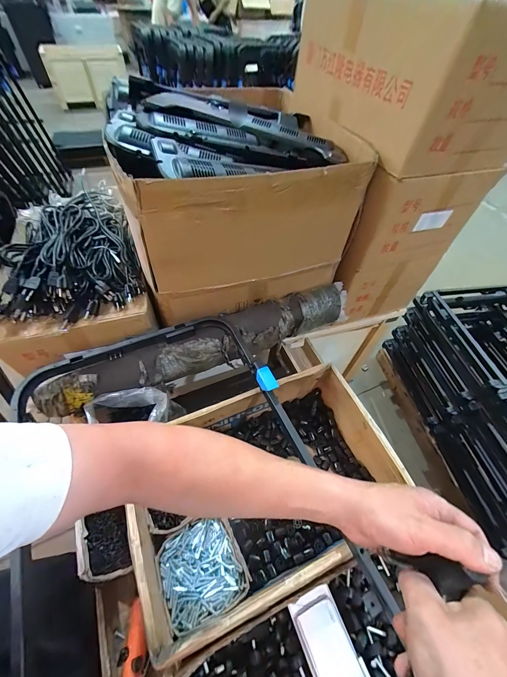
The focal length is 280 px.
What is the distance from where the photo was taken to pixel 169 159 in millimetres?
540

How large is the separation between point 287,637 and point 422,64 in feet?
3.423

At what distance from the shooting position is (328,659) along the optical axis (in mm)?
473

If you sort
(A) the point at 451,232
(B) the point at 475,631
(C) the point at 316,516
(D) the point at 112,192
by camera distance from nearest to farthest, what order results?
1. (B) the point at 475,631
2. (C) the point at 316,516
3. (A) the point at 451,232
4. (D) the point at 112,192

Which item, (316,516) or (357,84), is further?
(357,84)

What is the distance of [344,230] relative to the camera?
706mm

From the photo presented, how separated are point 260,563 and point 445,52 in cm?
98.8

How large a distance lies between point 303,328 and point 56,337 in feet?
2.073

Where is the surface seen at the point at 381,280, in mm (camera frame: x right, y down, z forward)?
(406, -184, 891)

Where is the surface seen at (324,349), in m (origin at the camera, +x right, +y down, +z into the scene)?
(0.312, 0.050, 1.243)

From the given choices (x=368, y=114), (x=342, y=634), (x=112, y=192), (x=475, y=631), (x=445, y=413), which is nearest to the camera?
(x=475, y=631)

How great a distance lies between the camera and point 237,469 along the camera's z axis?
1.009 feet

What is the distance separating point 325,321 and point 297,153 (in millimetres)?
450

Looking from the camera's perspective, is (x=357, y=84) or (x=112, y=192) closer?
(x=357, y=84)

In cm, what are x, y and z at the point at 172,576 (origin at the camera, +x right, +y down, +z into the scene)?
(-15.1, 44.5, 52.5)

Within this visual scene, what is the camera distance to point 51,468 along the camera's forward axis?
0.748 feet

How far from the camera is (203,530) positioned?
1.904 feet

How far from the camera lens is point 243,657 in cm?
49.4

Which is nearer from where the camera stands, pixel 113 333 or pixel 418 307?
pixel 113 333

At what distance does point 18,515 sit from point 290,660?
564mm

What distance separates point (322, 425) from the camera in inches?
30.45

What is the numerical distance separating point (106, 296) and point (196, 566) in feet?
1.972

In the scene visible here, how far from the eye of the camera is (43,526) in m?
0.218
